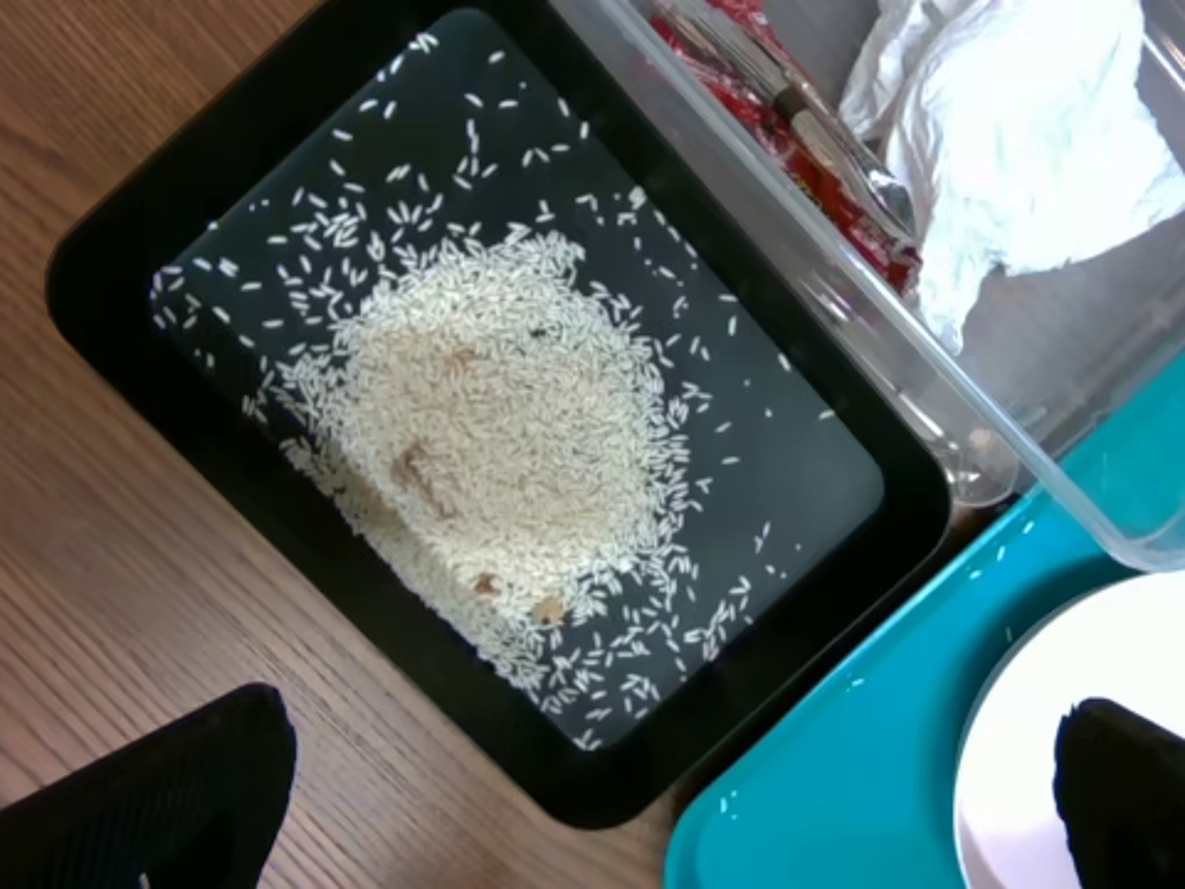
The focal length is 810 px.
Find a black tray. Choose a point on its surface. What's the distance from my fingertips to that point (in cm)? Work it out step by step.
Where the fingertips would meet: pixel (671, 731), depth ~ 9.5 cm
Black tray: pixel (196, 181), depth ~ 27.1 cm
Forward = object depth - fingertip depth = 27.1 - 9.5 = 17.6 cm
Right of the fingertips ~ -16.4 cm
Down from the fingertips ~ -12.4 cm
Total distance = sqrt(forward**2 + right**2 + down**2) = sqrt(17.6**2 + (-16.4)**2 + (-12.4)**2) = 27.1 cm
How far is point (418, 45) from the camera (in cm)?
28.8
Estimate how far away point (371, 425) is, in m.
0.302
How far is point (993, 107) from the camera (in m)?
0.278
